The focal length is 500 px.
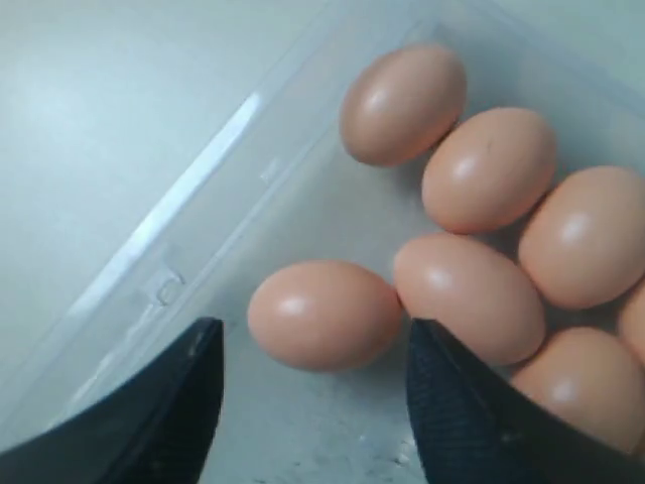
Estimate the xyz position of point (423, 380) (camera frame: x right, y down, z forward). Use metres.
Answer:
(0.022, 0.034, 0.105)

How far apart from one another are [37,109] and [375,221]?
181 mm

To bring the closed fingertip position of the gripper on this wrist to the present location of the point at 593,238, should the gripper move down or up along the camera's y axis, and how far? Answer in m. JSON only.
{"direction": "up", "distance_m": 0.026}

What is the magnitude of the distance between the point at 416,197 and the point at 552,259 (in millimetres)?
64

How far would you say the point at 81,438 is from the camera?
2.69 inches

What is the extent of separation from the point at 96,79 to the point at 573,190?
0.740ft

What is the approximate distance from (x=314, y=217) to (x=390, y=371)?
7.4 cm

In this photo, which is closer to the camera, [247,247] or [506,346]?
[506,346]

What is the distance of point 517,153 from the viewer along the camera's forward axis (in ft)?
0.557

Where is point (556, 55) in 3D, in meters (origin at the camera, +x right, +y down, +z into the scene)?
(0.095, -0.067, 0.202)

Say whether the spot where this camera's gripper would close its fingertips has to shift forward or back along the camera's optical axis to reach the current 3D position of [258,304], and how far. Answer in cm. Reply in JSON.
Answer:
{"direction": "forward", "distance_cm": 6.3}

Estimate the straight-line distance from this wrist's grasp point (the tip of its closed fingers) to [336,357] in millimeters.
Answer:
55

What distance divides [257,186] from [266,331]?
0.076 metres

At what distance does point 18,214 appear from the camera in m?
0.246

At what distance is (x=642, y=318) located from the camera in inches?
6.52

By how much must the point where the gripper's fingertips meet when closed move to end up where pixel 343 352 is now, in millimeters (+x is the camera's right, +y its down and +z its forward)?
(8, 13, 52)

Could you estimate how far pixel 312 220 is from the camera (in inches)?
8.81

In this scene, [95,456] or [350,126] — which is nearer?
[95,456]

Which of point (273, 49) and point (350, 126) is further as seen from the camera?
point (273, 49)

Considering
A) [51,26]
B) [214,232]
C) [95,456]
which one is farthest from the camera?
[51,26]

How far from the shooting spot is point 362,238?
0.720 feet

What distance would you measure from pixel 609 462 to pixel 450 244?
0.120m

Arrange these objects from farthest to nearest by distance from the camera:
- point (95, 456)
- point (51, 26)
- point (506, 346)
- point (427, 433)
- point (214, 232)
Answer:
1. point (51, 26)
2. point (214, 232)
3. point (506, 346)
4. point (427, 433)
5. point (95, 456)

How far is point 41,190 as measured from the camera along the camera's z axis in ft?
0.809

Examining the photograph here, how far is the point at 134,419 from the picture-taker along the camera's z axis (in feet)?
0.241

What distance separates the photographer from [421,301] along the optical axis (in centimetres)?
17.7

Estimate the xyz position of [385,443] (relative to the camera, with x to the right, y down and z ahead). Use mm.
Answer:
(26, 90, 203)
